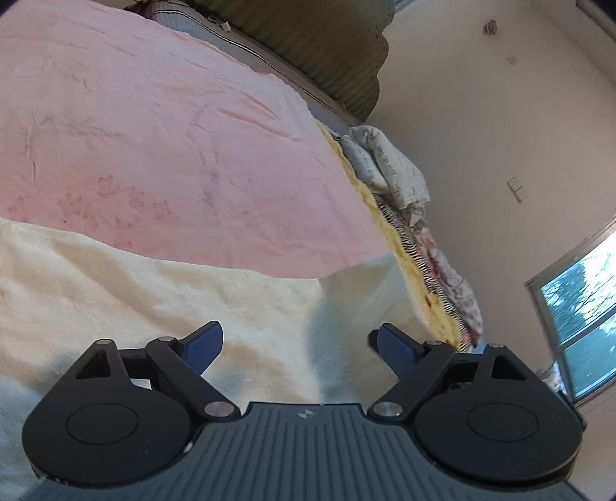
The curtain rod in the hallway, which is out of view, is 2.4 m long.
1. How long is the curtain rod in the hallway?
2.4 m
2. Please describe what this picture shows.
A black gripper is in front of a cream cloth lying on a pink bed cover, with folded fabrics along the far edge and a window in a pale wall at the right.
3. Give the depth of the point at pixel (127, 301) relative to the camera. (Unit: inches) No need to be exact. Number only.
6
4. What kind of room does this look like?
A bedroom
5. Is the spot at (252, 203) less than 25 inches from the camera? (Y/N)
Y
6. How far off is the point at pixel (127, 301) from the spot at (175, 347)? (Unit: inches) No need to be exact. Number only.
3
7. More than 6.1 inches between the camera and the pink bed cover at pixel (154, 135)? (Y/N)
Y
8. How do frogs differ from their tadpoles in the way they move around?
Adult frogs hop and swim with their legs, while young tadpoles swim with a tail.
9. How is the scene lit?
Soft daylight, with a bright window
